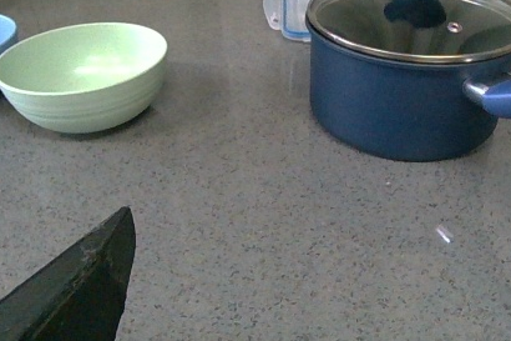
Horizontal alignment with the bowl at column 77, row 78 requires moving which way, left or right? Confirmed: left.
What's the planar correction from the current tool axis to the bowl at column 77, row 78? It's 208 mm left and 137 mm down.
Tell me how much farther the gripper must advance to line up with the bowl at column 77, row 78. Still 340 mm.
